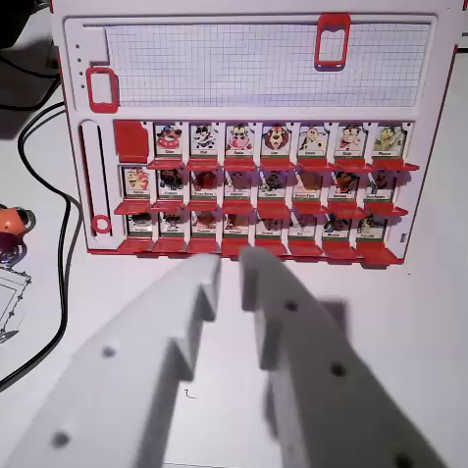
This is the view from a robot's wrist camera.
can see the flat red panel ... yes
